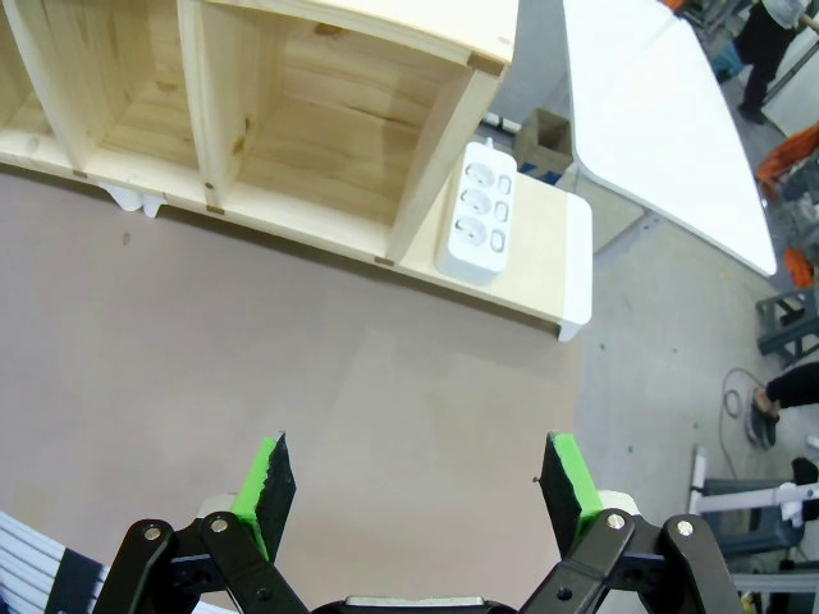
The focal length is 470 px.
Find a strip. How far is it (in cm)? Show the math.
Position in the image: (480, 211)
Edge pixels: (453, 205), (509, 219)
Apparent size = sqrt((509 - 453)**2 + (219 - 205)**2) = 58 px
Physical size ~ 6.7 cm
Depth = focal length * physical size / apparent size = 470 * 6.7 / 58 = 54.3 cm
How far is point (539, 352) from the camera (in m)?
0.572
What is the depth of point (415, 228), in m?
0.419
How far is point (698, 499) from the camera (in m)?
1.566
